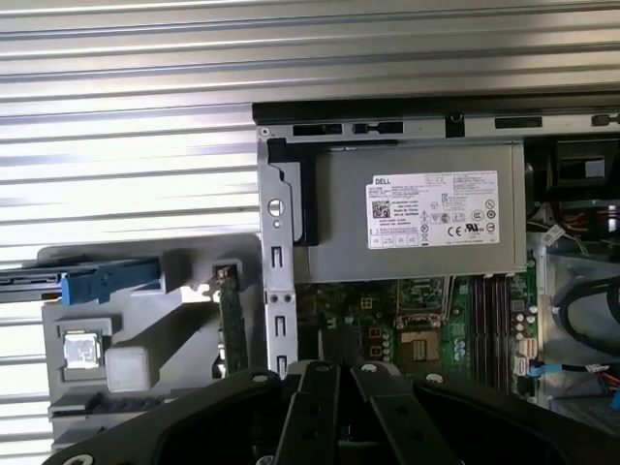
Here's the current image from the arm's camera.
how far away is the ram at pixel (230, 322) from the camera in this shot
Approximately 311 mm
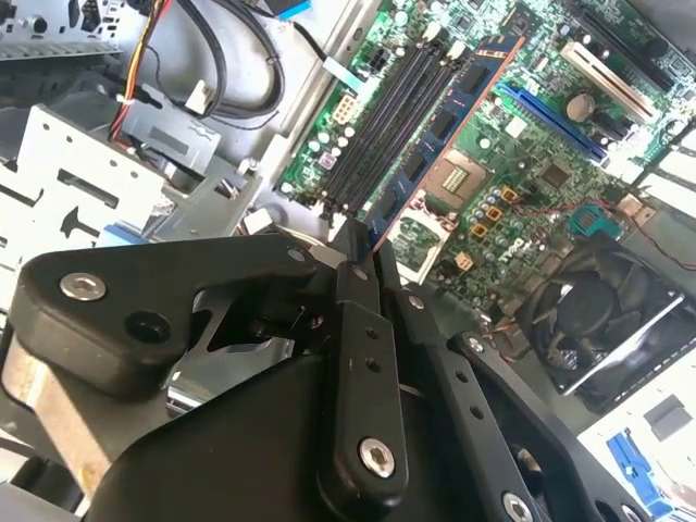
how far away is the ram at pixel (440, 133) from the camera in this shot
Approximately 142 mm
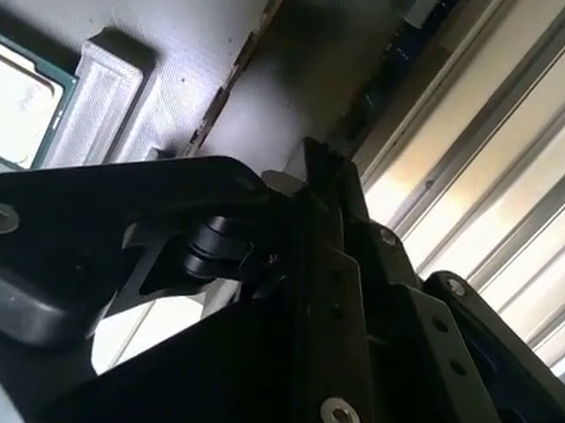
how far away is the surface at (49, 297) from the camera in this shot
Approximately 69 mm
